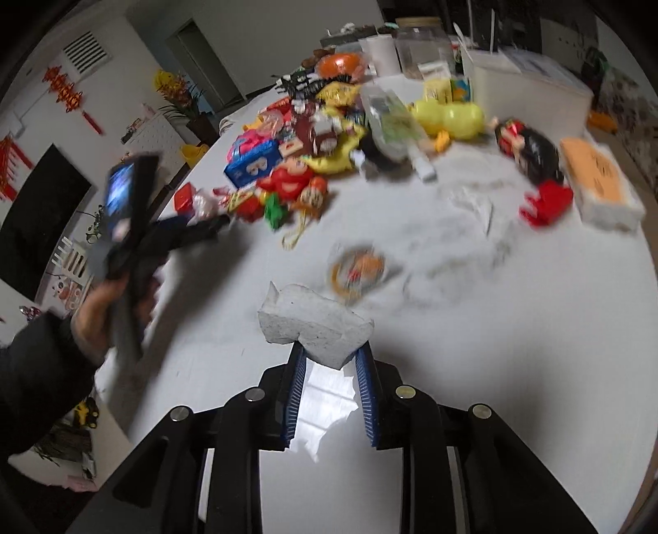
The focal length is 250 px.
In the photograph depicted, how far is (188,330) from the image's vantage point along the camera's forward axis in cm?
23.3

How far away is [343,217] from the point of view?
23.2cm

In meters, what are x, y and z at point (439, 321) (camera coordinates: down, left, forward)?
(0.025, -0.075, 0.162)

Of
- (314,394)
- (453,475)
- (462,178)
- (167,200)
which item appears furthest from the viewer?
(167,200)

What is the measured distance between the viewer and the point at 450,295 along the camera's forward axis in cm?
16.8

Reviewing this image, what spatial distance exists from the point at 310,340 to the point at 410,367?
0.256 feet

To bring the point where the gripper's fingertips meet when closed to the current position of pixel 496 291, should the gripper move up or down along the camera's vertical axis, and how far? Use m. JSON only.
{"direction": "up", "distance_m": 0.031}

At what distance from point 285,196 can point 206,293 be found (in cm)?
13.2

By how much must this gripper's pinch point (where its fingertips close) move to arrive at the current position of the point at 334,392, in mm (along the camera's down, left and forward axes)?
(38, -1, 34)

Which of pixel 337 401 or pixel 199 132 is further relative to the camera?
pixel 199 132

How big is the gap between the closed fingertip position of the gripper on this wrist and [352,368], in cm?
4.6

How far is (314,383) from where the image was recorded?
17.1 cm

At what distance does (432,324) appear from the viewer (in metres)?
0.163

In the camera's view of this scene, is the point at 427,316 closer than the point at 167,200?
Yes

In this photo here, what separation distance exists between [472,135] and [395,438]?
0.959 ft

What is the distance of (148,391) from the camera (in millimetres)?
216

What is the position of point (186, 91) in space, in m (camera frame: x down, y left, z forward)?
(-2.055, 1.547, 1.761)

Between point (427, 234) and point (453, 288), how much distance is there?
0.052m

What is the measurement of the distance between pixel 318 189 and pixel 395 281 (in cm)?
11.6

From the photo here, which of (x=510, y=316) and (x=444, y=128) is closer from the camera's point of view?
(x=510, y=316)

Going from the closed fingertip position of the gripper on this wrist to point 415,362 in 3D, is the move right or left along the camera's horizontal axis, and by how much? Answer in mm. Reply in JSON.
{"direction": "right", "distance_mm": 55}

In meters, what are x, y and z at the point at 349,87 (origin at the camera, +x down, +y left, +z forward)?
(-0.260, -0.024, 0.259)

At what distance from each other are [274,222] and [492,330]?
0.706 ft

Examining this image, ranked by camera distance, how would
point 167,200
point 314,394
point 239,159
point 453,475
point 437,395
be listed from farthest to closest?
point 167,200 > point 239,159 > point 314,394 > point 437,395 > point 453,475

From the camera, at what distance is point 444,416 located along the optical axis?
2.65 inches

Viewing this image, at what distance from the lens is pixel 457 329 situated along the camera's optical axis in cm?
15.5

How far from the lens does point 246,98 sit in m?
3.110
